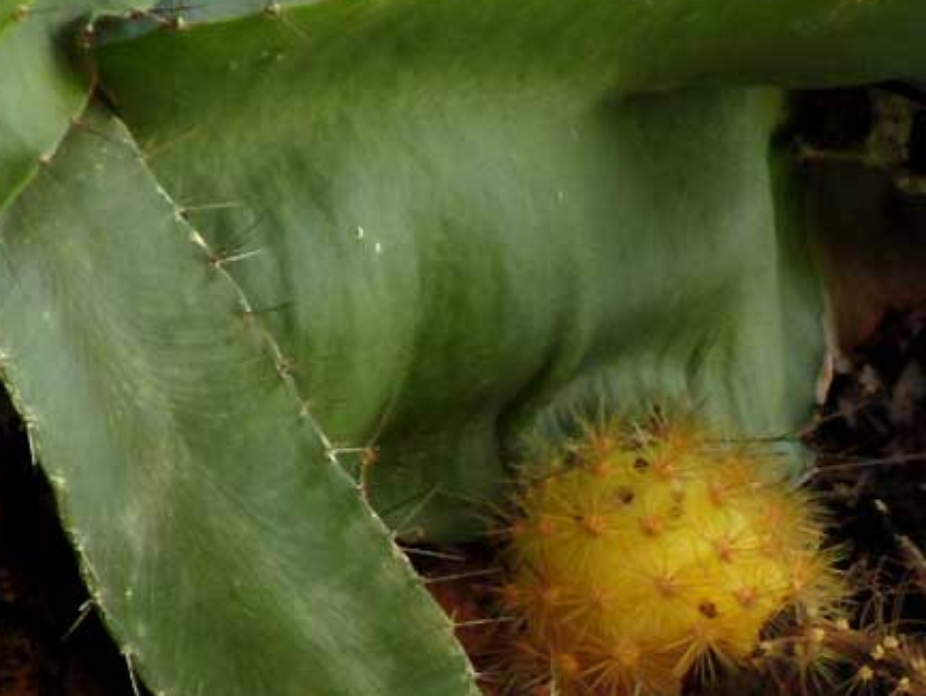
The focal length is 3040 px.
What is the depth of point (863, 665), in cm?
57.5
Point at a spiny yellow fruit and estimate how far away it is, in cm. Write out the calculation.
Pixel: (656, 566)
Opposite edges: (519, 643), (792, 485)
Span in pixels = √((792 − 519)² + (643 − 485)²) = 315 px
Actual span ≈ 5.8 cm
Depth = focal length × actual span / span in pixels = 3040 × 5.8 / 315 = 56.0 cm
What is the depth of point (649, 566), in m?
0.554
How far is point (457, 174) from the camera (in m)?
0.529
